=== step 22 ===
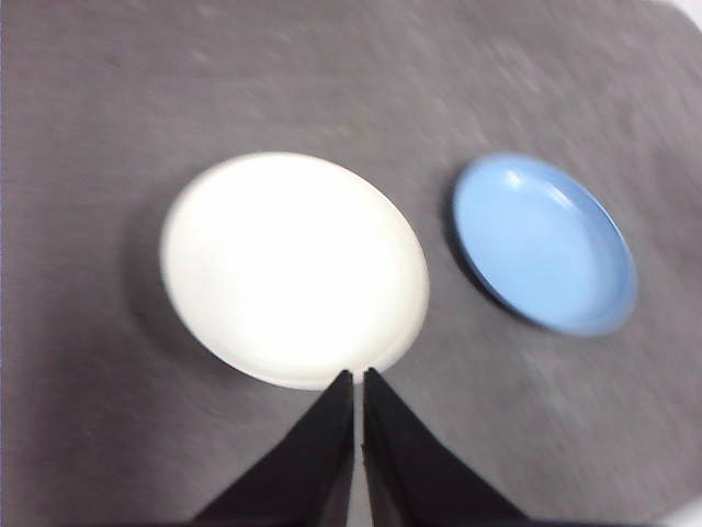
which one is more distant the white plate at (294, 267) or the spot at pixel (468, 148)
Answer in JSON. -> {"estimate": "spot at pixel (468, 148)"}
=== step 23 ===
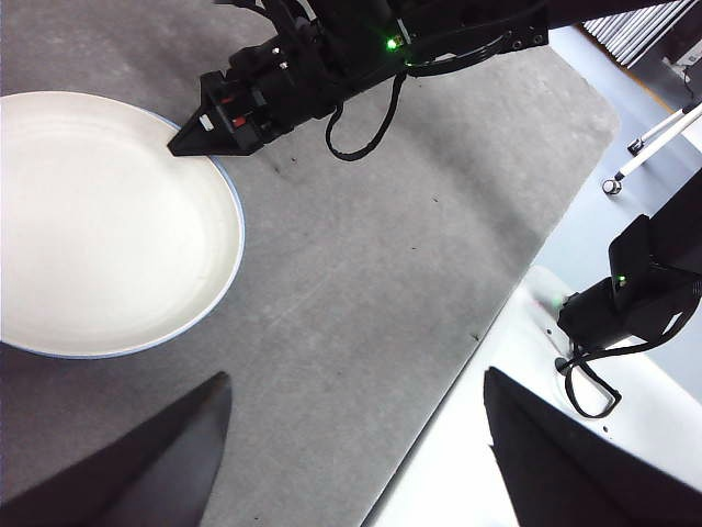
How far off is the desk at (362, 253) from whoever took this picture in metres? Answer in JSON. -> {"estimate_m": 0.471}
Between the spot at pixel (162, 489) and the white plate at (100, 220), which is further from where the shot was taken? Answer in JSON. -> {"estimate": "white plate at (100, 220)"}
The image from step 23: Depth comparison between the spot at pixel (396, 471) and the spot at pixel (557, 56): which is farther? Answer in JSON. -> {"estimate": "spot at pixel (557, 56)"}
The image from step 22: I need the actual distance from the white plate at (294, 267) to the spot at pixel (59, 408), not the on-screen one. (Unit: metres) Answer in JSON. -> {"estimate_m": 0.183}
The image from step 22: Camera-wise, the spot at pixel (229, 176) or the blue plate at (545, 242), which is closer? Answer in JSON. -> {"estimate": "spot at pixel (229, 176)"}
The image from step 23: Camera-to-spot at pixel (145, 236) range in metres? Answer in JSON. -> {"estimate_m": 0.356}
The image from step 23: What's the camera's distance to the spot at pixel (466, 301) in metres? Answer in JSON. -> {"estimate_m": 0.499}
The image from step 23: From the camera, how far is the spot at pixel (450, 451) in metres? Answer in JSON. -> {"estimate_m": 0.408}
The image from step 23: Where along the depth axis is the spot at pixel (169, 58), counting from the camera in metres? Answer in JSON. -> {"estimate_m": 0.488}
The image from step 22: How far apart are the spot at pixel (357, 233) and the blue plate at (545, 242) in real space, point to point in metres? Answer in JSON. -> {"estimate_m": 0.209}
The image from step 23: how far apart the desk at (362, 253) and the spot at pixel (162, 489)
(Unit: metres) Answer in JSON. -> {"estimate_m": 0.388}
